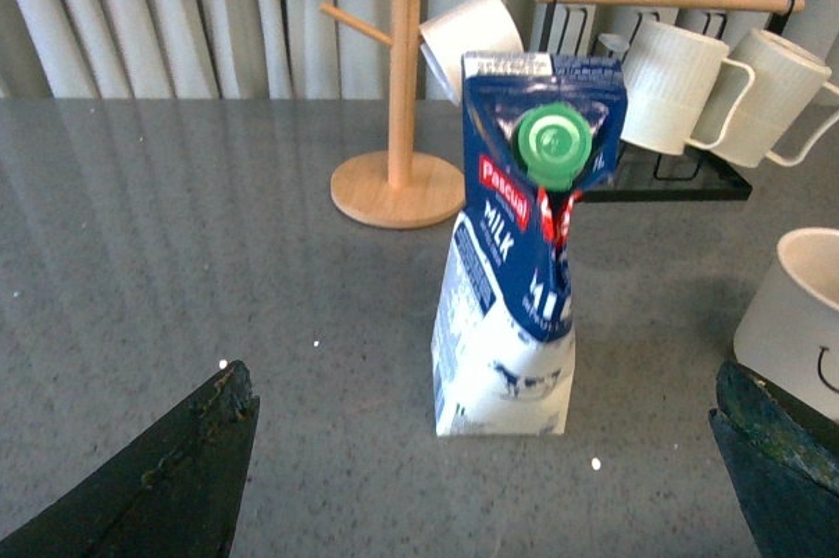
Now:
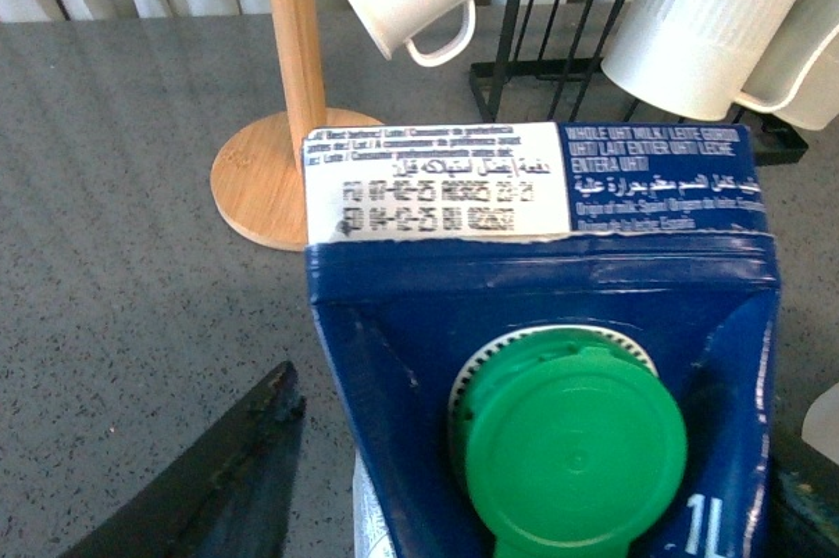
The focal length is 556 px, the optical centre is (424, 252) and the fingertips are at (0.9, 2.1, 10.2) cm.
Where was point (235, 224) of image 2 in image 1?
[348, 209]
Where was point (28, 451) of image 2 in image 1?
[223, 316]
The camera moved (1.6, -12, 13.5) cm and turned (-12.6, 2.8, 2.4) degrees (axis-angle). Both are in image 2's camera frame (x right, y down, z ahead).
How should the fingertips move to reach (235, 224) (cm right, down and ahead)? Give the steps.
In image 1: (348, 209)
Lens distortion: small
Without the rotation = (348, 209) rotated by (12.6, -2.8, -2.4) degrees = (312, 85)
Parallax in y = 85 − 224 = -139 px
Pixels from centre = 85 − 252 = -167 px
Depth = (focal length × move down − pixels from centre × move ahead) ÷ parallax = (556 × (-12) − (-167) × 13.5) ÷ (-139) = (-6672 − (-2254.5)) ÷ (-139) = -4417.5 ÷ (-139) = 31.8 cm
Right of the camera = (x − centre x) × depth ÷ focal length = (235 − 424) × 31.8 ÷ 556 = -10.8 cm
Down from the camera = (y − centre y) × depth ÷ focal length = (224 − 252) × 31.8 ÷ 556 = -1.6 cm
Offset = (right, down, depth) − fingertips = (-10.8, -1.6, 31.8) − (0.9, 2.1, 10.2) = (-11.7, -3.7, 21.6) cm
Between the fingers? no
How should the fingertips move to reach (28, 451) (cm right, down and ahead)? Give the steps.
In image 1: (223, 316)
Lens distortion: small
Without the rotation = (223, 316) rotated by (12.6, -2.8, -2.4) degrees = (193, 202)
Parallax in y = 202 − 451 = -249 px
Pixels from centre = 202 − 252 = -50 px
Depth = (focal length × move down − pixels from centre × move ahead) ÷ parallax = (556 × (-12) − (-50) × 13.5) ÷ (-249) = (-6672 − (-675)) ÷ (-249) = -5997 ÷ (-249) = 24.1 cm
Right of the camera ≈ -17.4 cm
Down from the camera ≈ 8.7 cm
Offset = (right, down, depth) − fingertips = (-17.4, 8.7, 24.1) − (0.9, 2.1, 10.2) = (-18.3, 6.6, 13.9) cm
Between the fingers? no
